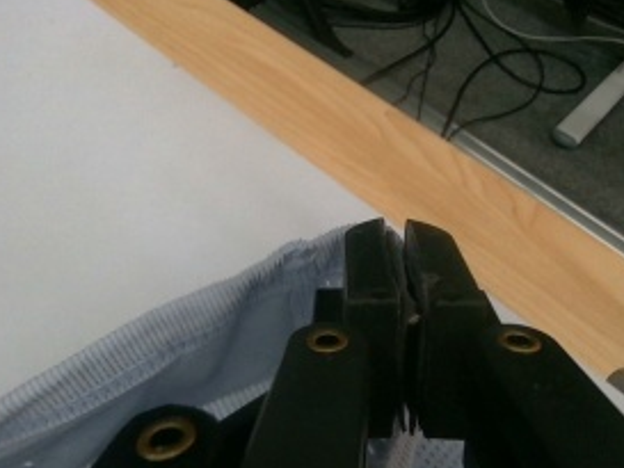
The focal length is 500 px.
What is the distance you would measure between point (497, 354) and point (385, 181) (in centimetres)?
26.4

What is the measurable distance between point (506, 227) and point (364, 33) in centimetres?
127.4

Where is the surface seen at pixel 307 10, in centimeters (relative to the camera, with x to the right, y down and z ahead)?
(-1.0, -59.6, 132.6)

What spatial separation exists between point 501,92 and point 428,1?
0.383 meters

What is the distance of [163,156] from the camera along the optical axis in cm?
30.0

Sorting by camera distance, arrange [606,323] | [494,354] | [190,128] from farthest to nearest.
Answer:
[190,128]
[606,323]
[494,354]

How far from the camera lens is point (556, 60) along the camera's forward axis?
1.438 m

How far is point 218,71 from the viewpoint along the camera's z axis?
1.229 ft

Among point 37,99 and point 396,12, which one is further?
point 396,12

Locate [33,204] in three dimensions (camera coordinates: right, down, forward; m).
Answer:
(-0.149, -0.016, 0.275)

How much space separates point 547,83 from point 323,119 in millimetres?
1266

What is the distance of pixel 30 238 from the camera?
26.3cm

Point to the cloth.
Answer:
(204, 341)

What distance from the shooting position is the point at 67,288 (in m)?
0.248

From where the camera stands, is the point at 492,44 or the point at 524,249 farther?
the point at 492,44

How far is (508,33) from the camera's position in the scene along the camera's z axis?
4.921 ft

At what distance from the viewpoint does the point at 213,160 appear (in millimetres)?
300

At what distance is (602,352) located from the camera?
26.5 cm
